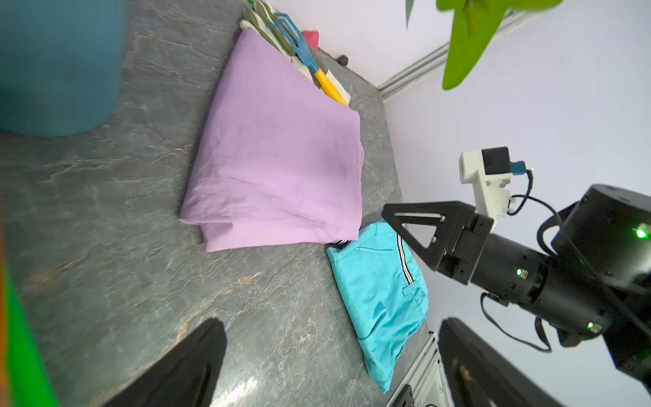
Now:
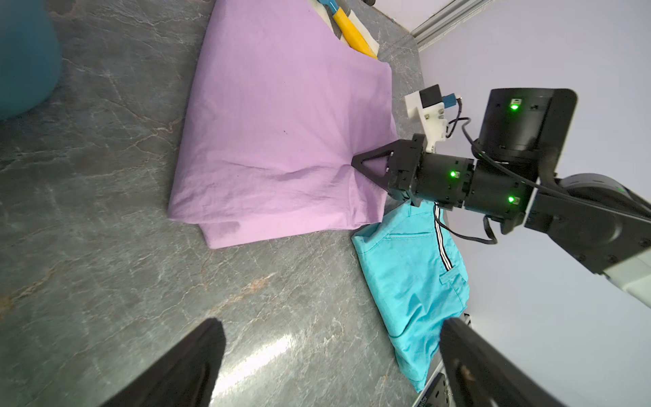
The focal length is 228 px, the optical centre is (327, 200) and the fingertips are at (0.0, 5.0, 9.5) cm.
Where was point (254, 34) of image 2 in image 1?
[252, 84]
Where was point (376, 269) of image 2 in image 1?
[347, 276]
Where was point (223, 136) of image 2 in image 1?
[224, 157]
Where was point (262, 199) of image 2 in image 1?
[252, 208]
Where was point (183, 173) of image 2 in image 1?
[192, 184]
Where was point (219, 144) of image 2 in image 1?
[220, 163]
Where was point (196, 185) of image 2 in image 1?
[200, 193]
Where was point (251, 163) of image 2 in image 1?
[245, 179]
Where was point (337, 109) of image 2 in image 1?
[317, 144]
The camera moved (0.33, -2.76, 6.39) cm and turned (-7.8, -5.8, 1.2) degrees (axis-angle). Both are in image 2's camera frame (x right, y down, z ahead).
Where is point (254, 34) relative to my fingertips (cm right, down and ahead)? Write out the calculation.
Same point in image 1: (252, 84)
Lens distortion: small, but non-square pixels can throw off triangulation
Depth ≈ 23.3 cm
Right of the camera ≈ -7.5 cm
Down from the camera ≈ -16.0 cm
From the fingertips = (right, down, depth) − fingertips = (-7.5, -16.0, 23.3) − (0.0, 5.0, 9.5) = (-7.5, -21.0, 13.8) cm
Between the fingers? no
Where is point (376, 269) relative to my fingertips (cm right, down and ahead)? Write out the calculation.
Same point in image 1: (347, 276)
Lens distortion: small
Corrected for the turn = (347, 276) rotated by (7.8, 5.8, -1.2) degrees = (371, 243)
Shift in y = 243 − 269 = -26 px
Pixels from centre = 243 − 200 = 43 px
Depth = (focal length × move down − pixels from centre × move ahead) ÷ shift = (228 × (-2.76) − 43 × 6.39) ÷ (-26) = (-629.28 − 274.77) ÷ (-26) = -904.05 ÷ (-26) = 34.8 cm
Right of the camera ≈ 7.6 cm
Down from the camera ≈ 9.8 cm
From the fingertips = (right, down, depth) − fingertips = (7.6, 9.8, 34.8) − (0.0, 5.0, 9.5) = (7.6, 4.8, 25.3) cm
Between the fingers? no
